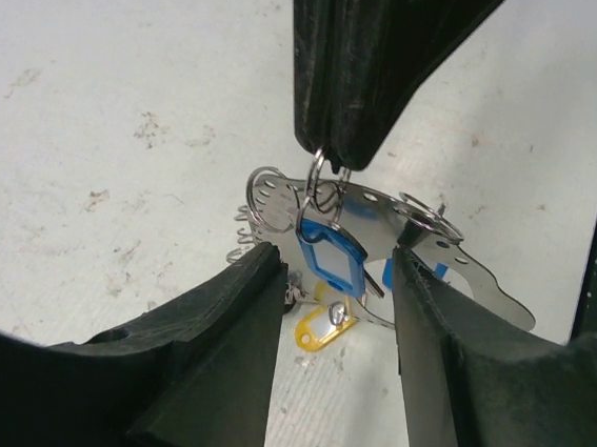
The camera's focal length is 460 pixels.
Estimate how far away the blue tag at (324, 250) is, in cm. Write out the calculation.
Real span ~ 2.9 cm
Endpoints: (300, 231), (365, 281)
Span in pixels = sqrt((365 - 300)**2 + (281 - 231)**2) = 82 px
Depth = focal length * real span / span in pixels = 460 * 2.9 / 82 = 16.3 cm
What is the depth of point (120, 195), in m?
0.349
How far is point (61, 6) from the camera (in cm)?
45.4
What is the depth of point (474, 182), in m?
0.339
